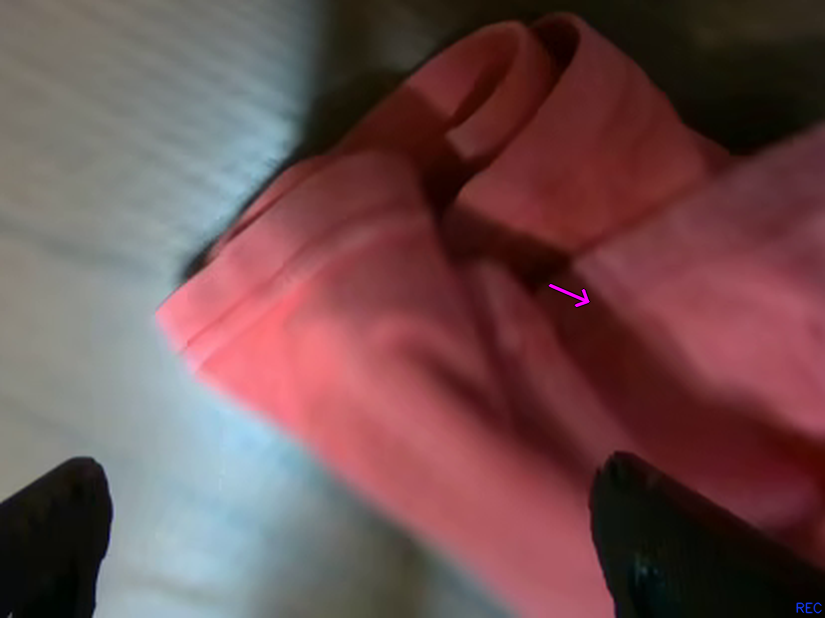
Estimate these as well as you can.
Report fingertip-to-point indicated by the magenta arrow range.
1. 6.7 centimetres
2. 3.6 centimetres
1
